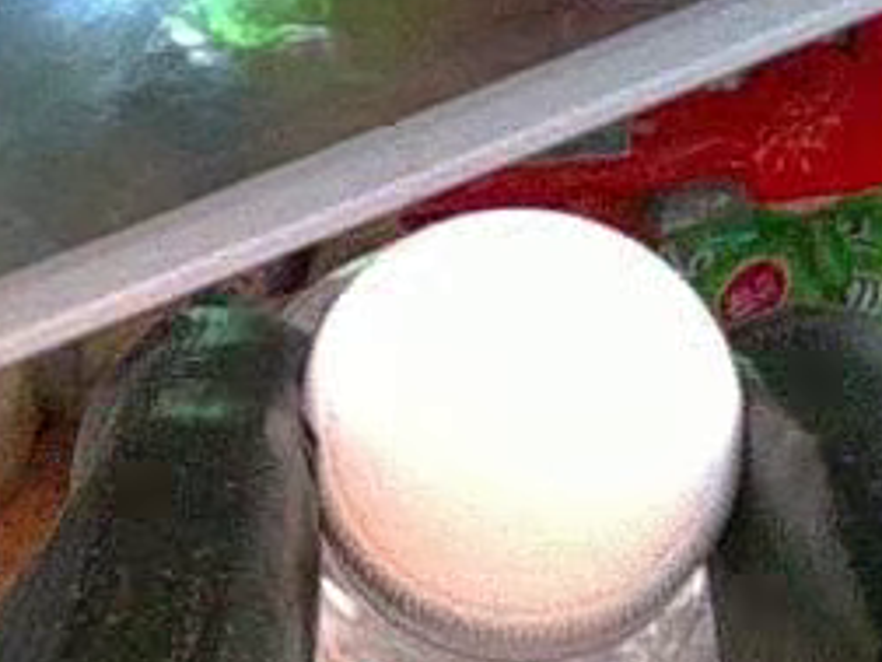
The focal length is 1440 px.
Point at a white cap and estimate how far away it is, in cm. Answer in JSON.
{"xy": [523, 383], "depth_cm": 8.7}
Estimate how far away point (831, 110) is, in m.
0.507
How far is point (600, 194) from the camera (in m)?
0.517
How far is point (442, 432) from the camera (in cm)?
8.6
